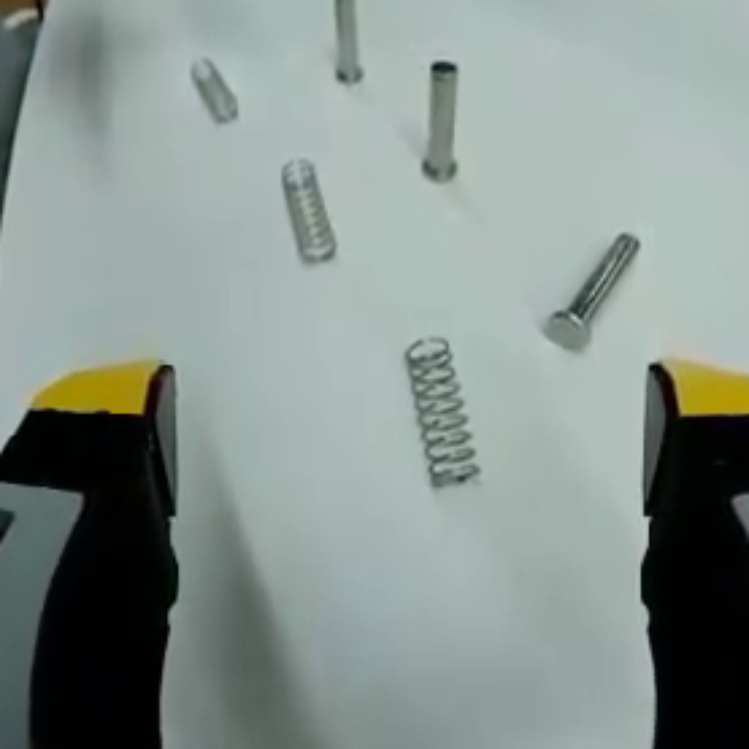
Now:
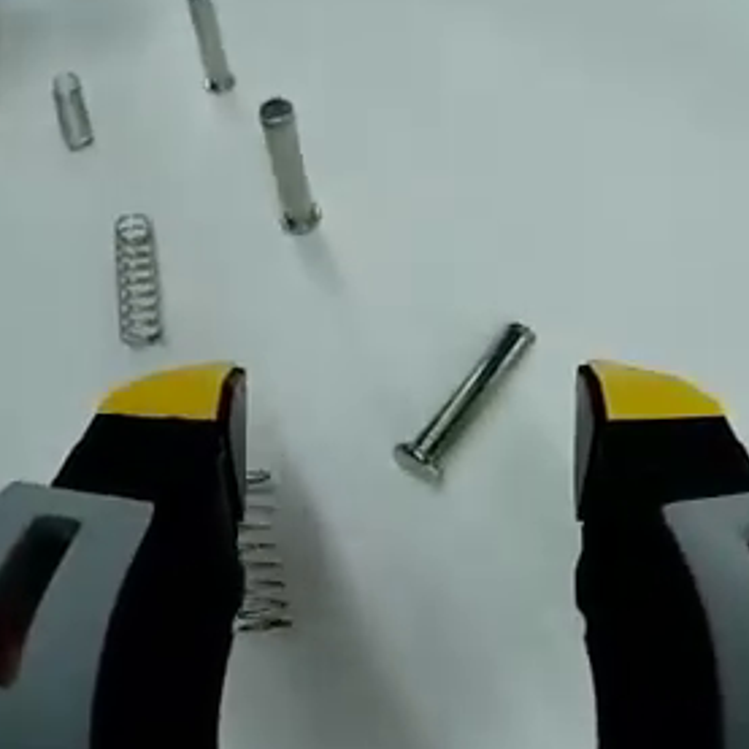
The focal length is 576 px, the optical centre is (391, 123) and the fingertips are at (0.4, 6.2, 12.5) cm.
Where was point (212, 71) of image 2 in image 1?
[342, 64]
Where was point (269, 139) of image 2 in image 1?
[434, 91]
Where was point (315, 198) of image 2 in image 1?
[452, 154]
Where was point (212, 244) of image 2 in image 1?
[364, 189]
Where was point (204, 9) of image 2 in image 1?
[345, 5]
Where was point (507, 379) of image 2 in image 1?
[624, 275]
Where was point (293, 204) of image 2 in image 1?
[439, 154]
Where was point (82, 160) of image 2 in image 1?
[229, 130]
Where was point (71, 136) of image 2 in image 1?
[217, 111]
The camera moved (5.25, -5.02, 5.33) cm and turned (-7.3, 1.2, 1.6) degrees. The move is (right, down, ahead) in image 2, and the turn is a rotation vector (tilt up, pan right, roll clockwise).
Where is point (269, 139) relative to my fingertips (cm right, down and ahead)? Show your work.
Match in image 1: (434, 91)
Lens distortion: small
With the camera's turn undone = (434, 91) rotated by (7.3, -1.2, -1.6) degrees = (420, 16)
Disparity in x = 420 - 269 = 151 px
Pixels from centre = 420 - 391 = 29 px
Depth = (focal length * move right - pixels from centre * move ahead) / disparity = (576 * 5.25 - 29 * 5.33) / 151 = (3024 - 154.57) / 151 = 2869.43 / 151 = 19.0 cm
Right of the camera = (x - centre x) * depth / focal length = (269 - 391) * 19.0 / 576 = -4.0 cm
Down from the camera = (y - centre y) * depth / focal length = (139 - 123) * 19.0 / 576 = 0.5 cm
From the fingertips = (right, down, depth) - fingertips = (-4.0, 0.5, 19.0) - (0.4, 6.2, 12.5) = (-4.4, -5.7, 6.5) cm
Between the fingers? no
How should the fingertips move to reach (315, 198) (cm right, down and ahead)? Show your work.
Match in image 1: (452, 154)
Lens distortion: small
With the camera's turn undone = (452, 154) rotated by (7.3, -1.2, -1.6) degrees = (440, 79)
Disparity in x = 440 - 315 = 125 px
Pixels from centre = 440 - 391 = 49 px
Depth = (focal length * move right - pixels from centre * move ahead) / disparity = (576 * 5.25 - 49 * 5.33) / 125 = (3024 - 261.17) / 125 = 2762.83 / 125 = 22.1 cm
Right of the camera = (x - centre x) * depth / focal length = (315 - 391) * 22.1 / 576 = -2.9 cm
Down from the camera = (y - centre y) * depth / focal length = (198 - 123) * 22.1 / 576 = 2.9 cm
From the fingertips = (right, down, depth) - fingertips = (-2.9, 2.9, 22.1) - (0.4, 6.2, 12.5) = (-3.3, -3.3, 9.6) cm
Between the fingers? no
